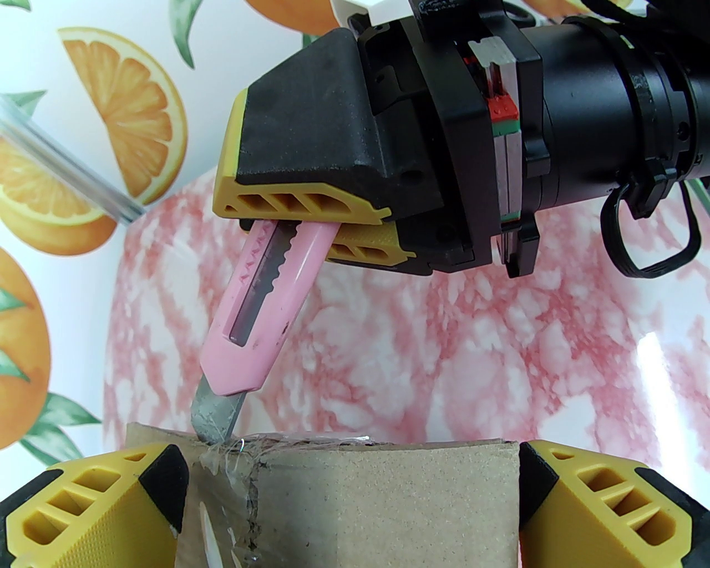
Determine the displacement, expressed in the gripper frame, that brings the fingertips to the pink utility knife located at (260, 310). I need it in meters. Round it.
0.02 m left, 0.03 m up and 0.03 m forward in the gripper frame.

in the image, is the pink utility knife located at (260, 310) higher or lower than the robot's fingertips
In the image, the pink utility knife located at (260, 310) appears higher than the robot's fingertips.

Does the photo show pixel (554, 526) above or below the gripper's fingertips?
Pixel (554, 526) appears below the gripper's fingertips in the photo.

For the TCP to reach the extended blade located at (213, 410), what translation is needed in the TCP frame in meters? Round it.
I'd say 0.03 m left, 0.00 m up and 0.02 m forward.

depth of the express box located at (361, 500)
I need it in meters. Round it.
About 0.07 m.

